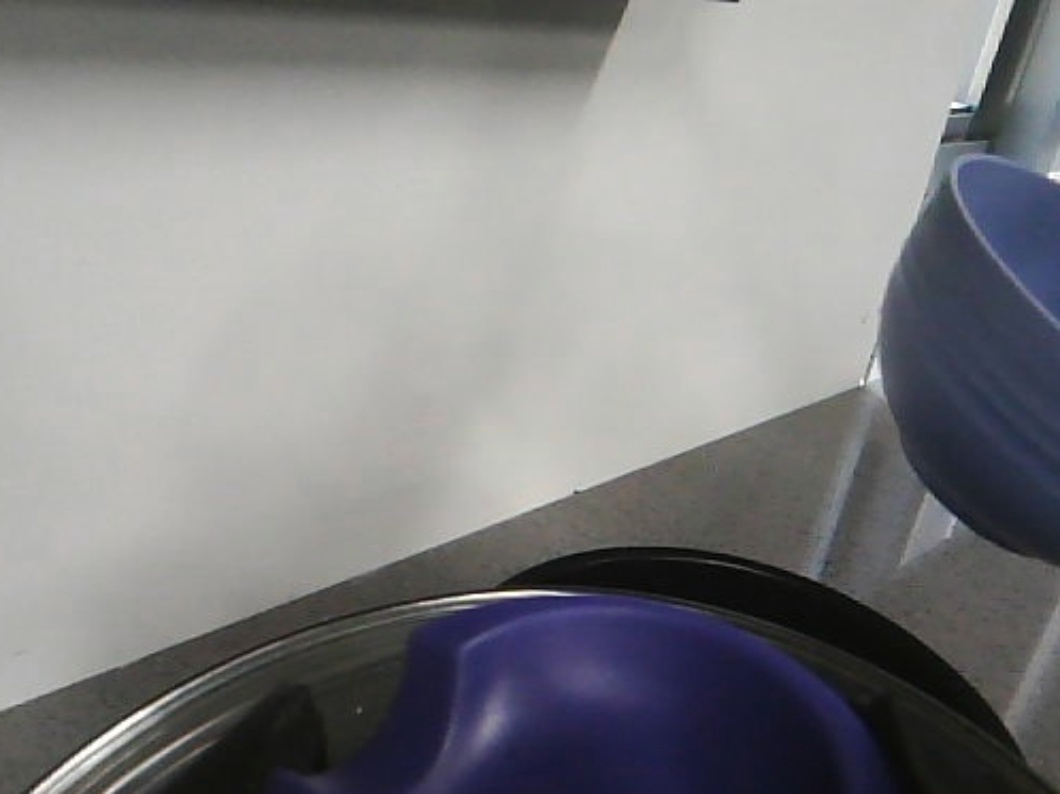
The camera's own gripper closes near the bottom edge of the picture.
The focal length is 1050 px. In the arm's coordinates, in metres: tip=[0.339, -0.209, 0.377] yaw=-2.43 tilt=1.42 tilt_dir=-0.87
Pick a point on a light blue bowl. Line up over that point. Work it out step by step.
Light blue bowl: pixel (1020, 288)
Going straight down, the gripper lands at: (580, 766)
Offset right in the image ≈ 0.107 m
Offset up in the image ≈ 0.159 m
Image right, in the arm's axes = (cos(yaw), sin(yaw)) = (cos(-2.43), sin(-2.43)) = (-0.757, -0.653)
Image up, in the arm's axes = (-sin(yaw), cos(yaw)) = (0.653, -0.757)
Move = offset right × image right + offset up × image up = 0.107 × (-0.757, -0.653) + 0.159 × (0.653, -0.757) = (0.023, -0.190) m
Target = tip + move = (0.339, -0.209) + (0.023, -0.190) = (0.362, -0.399) m
Length of the move = √(0.023² + (-0.190)²) = 0.191 m
Already lined up (within 0.02 m)? 0.191 ≥ 0.02, so no
